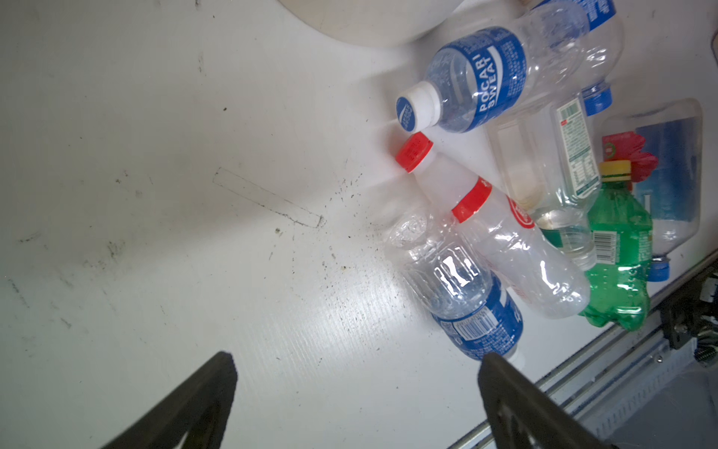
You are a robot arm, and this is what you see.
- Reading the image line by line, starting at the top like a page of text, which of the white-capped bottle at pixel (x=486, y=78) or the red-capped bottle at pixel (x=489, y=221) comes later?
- the red-capped bottle
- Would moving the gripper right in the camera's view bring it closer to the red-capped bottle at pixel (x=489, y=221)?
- yes
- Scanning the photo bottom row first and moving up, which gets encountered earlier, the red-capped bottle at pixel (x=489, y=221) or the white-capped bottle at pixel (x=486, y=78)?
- the red-capped bottle
